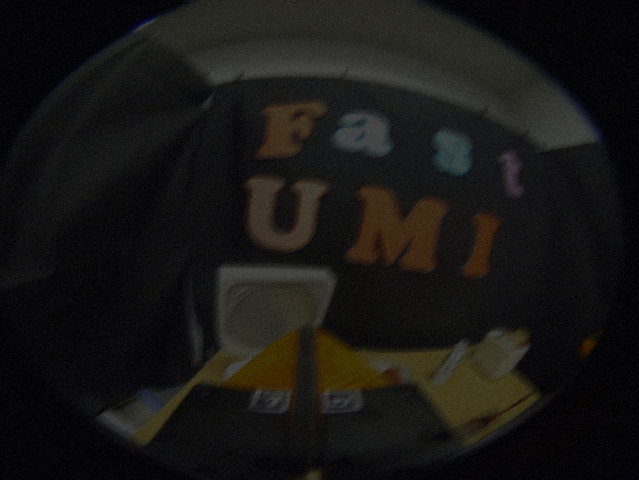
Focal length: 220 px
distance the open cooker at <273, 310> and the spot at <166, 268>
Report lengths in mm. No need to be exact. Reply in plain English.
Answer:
Straight line: 616 mm.
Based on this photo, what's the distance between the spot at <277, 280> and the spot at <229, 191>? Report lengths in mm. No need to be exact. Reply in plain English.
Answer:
680 mm
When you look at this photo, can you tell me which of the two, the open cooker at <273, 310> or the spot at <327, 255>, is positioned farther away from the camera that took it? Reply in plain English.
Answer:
The spot at <327, 255> is further away.
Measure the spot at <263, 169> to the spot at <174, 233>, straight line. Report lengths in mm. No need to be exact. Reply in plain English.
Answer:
Just about 482 mm.
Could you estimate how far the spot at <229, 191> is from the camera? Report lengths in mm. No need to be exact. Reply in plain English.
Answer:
Somewhere near 838 mm.
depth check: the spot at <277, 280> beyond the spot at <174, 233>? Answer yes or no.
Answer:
No.
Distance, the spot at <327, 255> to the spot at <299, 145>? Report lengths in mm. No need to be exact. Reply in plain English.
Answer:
Best guess: 521 mm.
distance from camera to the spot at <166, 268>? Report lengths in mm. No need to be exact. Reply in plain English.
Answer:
I'd say 684 mm.
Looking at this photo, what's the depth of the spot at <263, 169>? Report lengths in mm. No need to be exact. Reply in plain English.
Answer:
808 mm.
